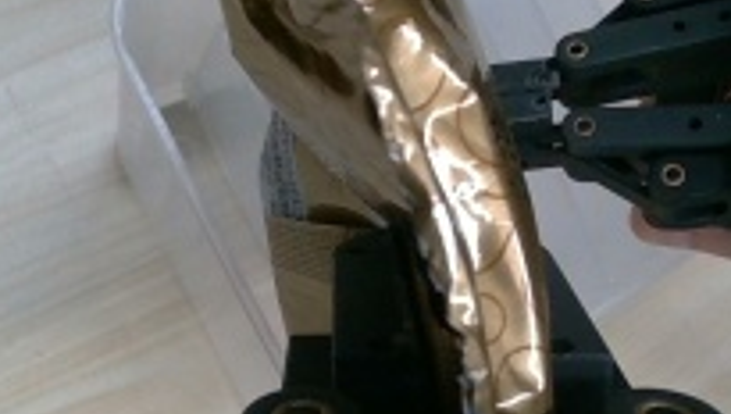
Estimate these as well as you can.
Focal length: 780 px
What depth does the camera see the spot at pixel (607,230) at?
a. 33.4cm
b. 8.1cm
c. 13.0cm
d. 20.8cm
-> a
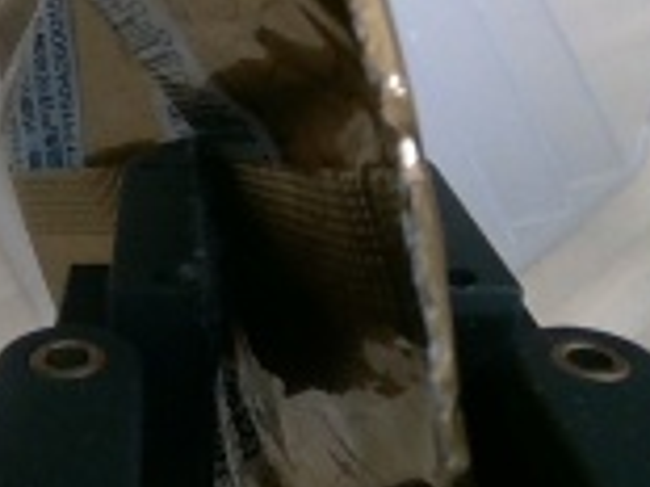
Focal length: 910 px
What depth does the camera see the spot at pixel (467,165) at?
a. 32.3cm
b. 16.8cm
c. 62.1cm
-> a
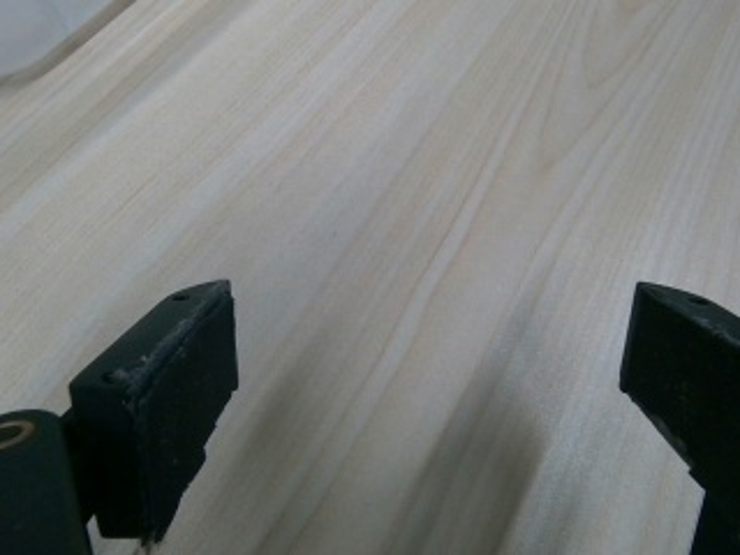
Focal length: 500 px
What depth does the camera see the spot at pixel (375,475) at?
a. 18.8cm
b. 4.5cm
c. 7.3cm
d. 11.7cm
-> d
